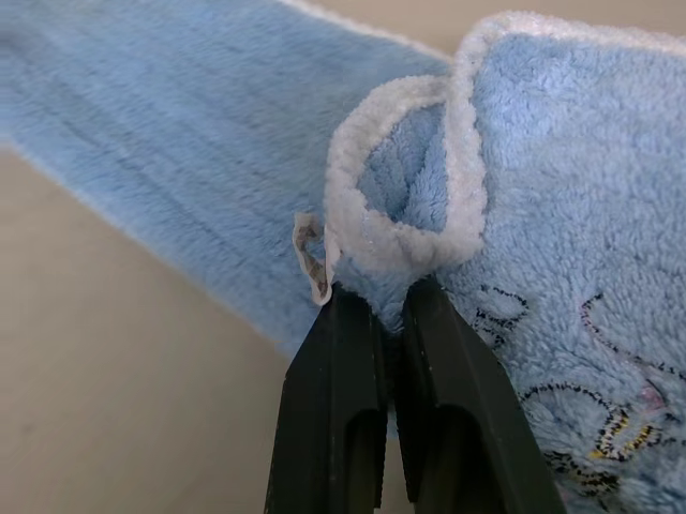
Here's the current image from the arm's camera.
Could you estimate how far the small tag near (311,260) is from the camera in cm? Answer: 10 cm.
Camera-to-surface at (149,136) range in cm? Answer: 14 cm.
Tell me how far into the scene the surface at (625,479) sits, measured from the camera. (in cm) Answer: 7 cm.
